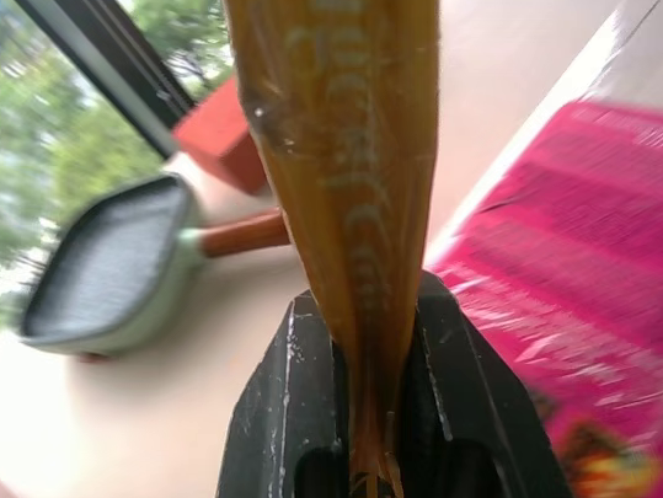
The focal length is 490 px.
From where this photo was taken, how far away is pixel (607, 346)?

approx. 20.2 centimeters

How far is pixel (561, 205) from me, looking through this camera?

approx. 26.0 centimeters

the depth at pixel (502, 295)?

approx. 23.8 centimeters

